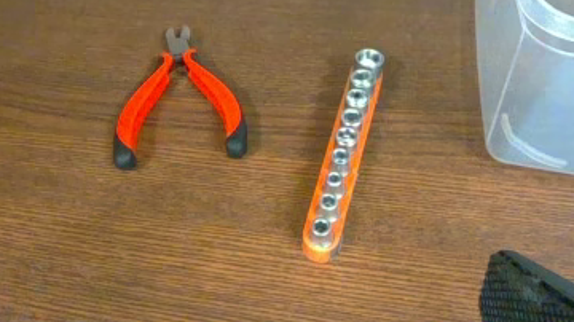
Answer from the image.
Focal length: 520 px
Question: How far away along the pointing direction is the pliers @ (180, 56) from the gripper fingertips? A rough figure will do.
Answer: 0.23 metres

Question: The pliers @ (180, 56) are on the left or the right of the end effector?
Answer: left

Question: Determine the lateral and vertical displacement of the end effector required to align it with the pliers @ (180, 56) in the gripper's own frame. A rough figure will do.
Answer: left: 0.04 metres; down: 0.05 metres

